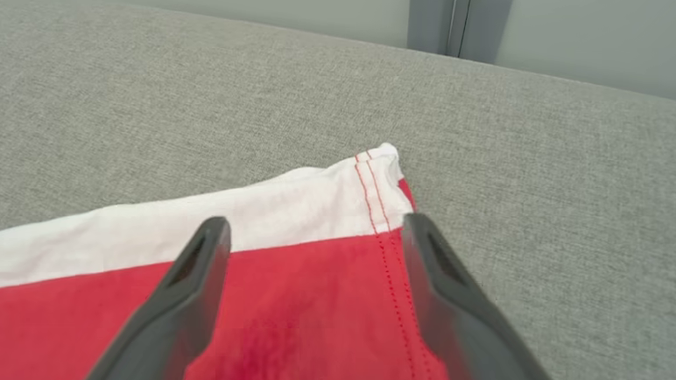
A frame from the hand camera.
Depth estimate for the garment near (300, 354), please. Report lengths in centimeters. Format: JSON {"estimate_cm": 14.6}
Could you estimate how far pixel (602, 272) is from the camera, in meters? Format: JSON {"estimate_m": 0.162}
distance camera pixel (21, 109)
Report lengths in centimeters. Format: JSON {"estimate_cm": 22.4}
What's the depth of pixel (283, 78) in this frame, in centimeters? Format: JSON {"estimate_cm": 22.9}
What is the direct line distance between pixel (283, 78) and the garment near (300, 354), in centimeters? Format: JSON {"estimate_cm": 14.4}
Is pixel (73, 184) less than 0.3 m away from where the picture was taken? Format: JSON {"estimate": true}
